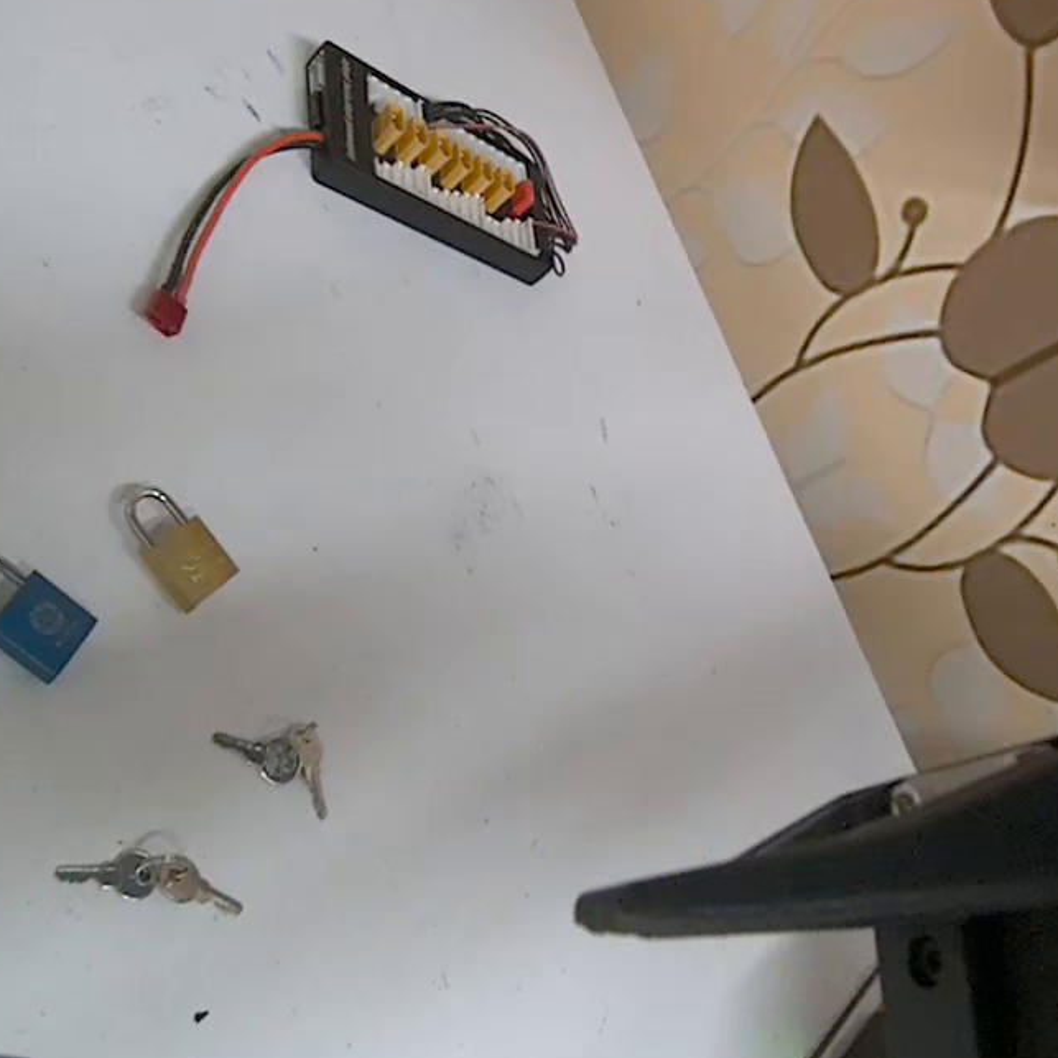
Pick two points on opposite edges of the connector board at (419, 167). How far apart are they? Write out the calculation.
Physical size ~ 14.2 cm
Edges: (311, 103), (555, 247)
Size in pixels = sqrt((555 - 311)**2 + (247 - 103)**2) = 283 px
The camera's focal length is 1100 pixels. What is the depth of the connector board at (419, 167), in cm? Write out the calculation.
Distance from the camera = focal length * physical size / size in pixels = 1100 * 14.2 / 283 = 55.2 cm
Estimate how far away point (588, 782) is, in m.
0.50
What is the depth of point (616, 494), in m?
0.59
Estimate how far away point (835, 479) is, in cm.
78.6
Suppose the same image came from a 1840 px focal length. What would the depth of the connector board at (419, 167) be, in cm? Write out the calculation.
Distance from the camera = focal length * physical size / size in pixels = 1840 * 14.2 / 283 = 92.3 cm
